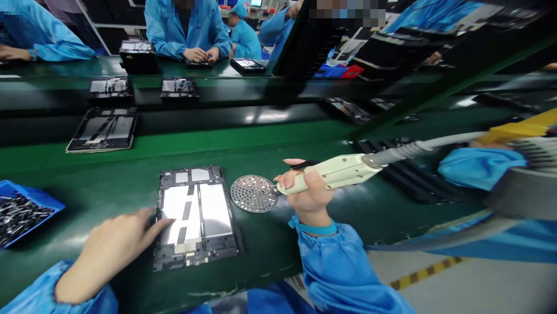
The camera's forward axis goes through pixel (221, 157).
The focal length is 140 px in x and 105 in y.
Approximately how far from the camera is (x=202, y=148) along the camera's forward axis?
1.443ft

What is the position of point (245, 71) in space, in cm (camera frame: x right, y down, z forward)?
(14.4, -69.1, 83.5)

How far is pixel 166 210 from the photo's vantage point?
293 mm

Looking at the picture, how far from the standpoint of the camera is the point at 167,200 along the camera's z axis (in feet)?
1.000

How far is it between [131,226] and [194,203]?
4.98 inches

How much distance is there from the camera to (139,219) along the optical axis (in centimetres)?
20.9

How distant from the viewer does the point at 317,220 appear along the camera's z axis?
8.50 inches

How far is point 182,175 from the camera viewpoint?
13.49 inches

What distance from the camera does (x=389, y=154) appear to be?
12.5 cm

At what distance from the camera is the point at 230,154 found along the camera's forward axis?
422 millimetres

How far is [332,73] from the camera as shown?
879 mm

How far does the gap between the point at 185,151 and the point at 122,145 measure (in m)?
0.181

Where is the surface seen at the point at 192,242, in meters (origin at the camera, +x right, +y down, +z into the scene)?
(-0.053, 0.210, 0.254)

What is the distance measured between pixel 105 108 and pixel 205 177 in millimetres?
510

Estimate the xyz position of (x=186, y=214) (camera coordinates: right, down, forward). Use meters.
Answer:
(-0.074, 0.159, 0.287)

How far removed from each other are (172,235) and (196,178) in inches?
6.01
